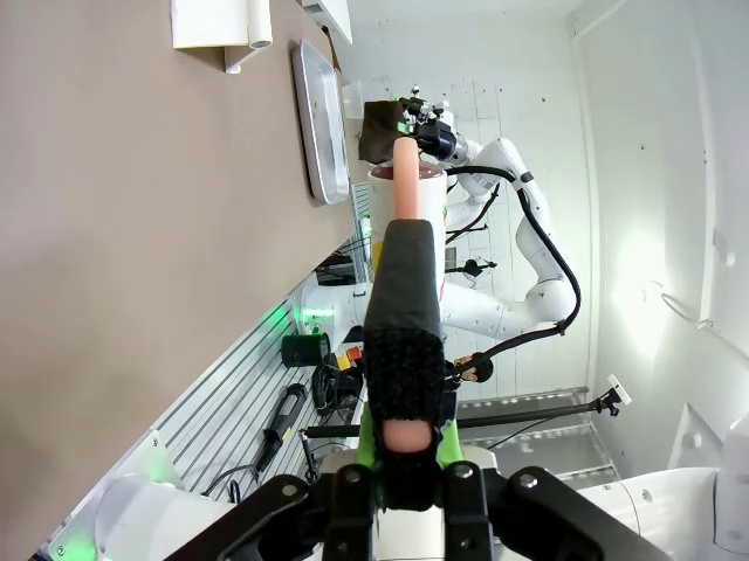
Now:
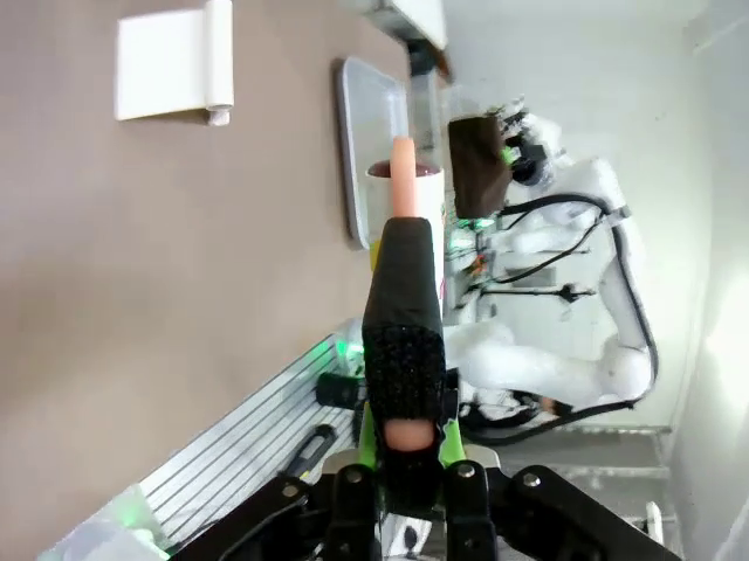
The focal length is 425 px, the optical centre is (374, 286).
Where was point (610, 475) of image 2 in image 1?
[537, 438]
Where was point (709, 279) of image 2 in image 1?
[603, 244]
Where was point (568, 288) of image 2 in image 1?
[472, 262]
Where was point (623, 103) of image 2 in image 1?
[506, 91]
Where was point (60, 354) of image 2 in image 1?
[136, 244]
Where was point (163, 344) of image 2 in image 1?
[207, 253]
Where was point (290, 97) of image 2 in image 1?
[268, 66]
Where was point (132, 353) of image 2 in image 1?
[187, 257]
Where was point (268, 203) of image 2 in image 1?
[262, 150]
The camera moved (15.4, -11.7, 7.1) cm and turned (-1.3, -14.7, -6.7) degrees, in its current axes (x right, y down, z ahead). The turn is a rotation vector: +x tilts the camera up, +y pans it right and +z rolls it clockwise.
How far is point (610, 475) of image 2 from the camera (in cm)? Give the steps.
In image 1: (537, 438)
Lens distortion: too large to triangulate
Depth by eye: about 327.8 cm
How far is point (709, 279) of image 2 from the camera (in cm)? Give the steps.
In image 1: (603, 244)
Lens distortion: too large to triangulate
Depth by eye: about 287.9 cm
